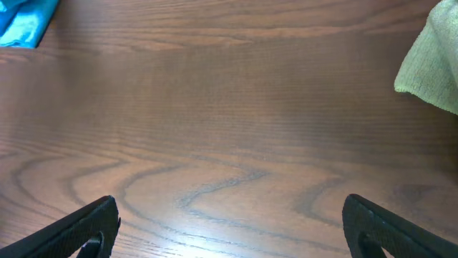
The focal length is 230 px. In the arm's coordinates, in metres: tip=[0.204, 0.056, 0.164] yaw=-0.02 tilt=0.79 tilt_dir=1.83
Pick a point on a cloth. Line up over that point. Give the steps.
Cloth: at (426, 77)
Going straight down, the gripper lands at: (270, 209)
Gap right in the picture ≈ 0.168 m
Gap up in the picture ≈ 0.129 m
Picture right, in the arm's axes = (cos(yaw), sin(yaw)) = (cos(-0.02), sin(-0.02)) = (1.000, -0.020)
Picture up, in the arm's axes = (-sin(yaw), cos(yaw)) = (0.020, 1.000)
Move = gap right × picture right + gap up × picture up = 0.168 × (1.000, -0.020) + 0.129 × (0.020, 1.000) = (0.171, 0.126) m
Target = tip + move = (0.204, 0.056) + (0.171, 0.126) = (0.375, 0.182) m
Length of the move = √(0.171² + 0.126²) = 0.212 m
Lined up already (within 0.02 m)? 0.212 ≥ 0.02, so no
